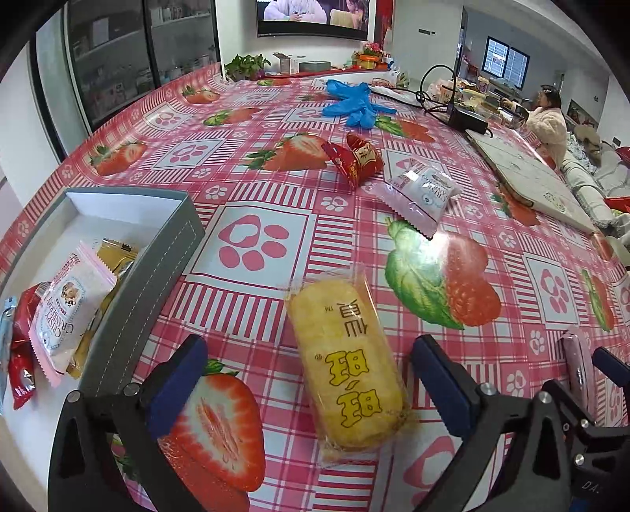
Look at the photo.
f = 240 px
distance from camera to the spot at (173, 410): 2.6 inches.
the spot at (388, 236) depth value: 5.9 inches.
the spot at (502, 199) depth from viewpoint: 7.4 inches.
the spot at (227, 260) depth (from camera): 5.5 inches.
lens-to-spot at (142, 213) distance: 5.7 inches.
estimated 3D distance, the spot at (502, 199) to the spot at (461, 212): 3.3 inches.
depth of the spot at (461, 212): 6.7 inches.
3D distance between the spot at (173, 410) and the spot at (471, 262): 7.3 inches.
